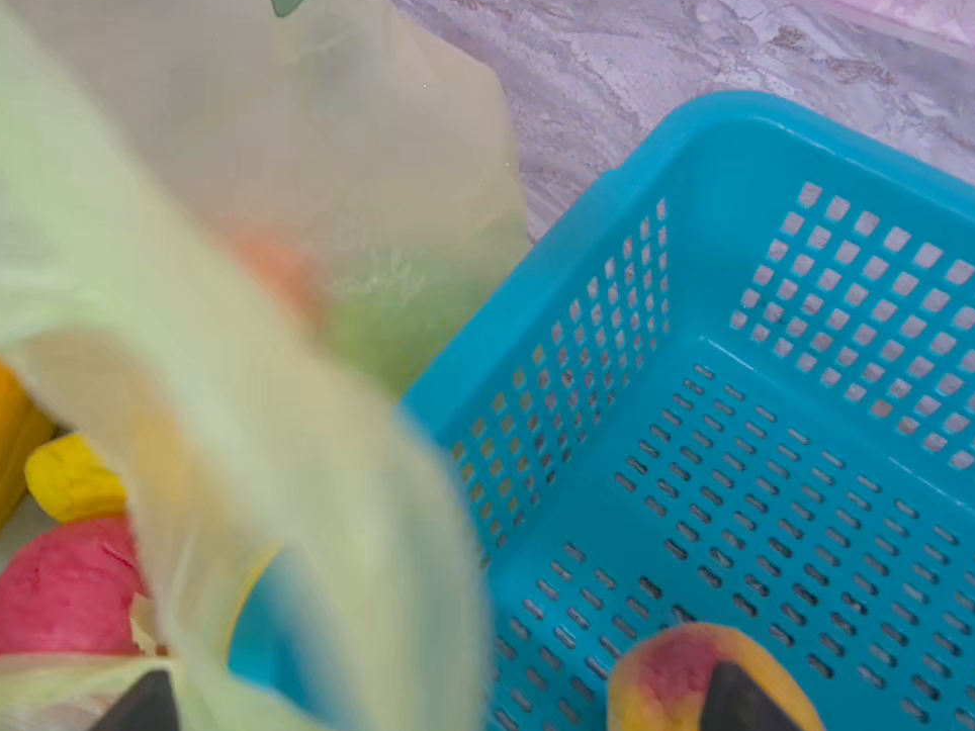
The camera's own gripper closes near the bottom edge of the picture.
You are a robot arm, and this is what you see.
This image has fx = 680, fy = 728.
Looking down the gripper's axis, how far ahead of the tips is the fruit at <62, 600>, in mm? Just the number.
110

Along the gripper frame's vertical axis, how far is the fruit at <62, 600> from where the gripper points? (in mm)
down: 102

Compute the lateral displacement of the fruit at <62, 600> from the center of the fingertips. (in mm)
left: 128

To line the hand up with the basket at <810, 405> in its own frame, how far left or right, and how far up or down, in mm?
right: 167 / down: 79

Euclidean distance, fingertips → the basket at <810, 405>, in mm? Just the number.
263

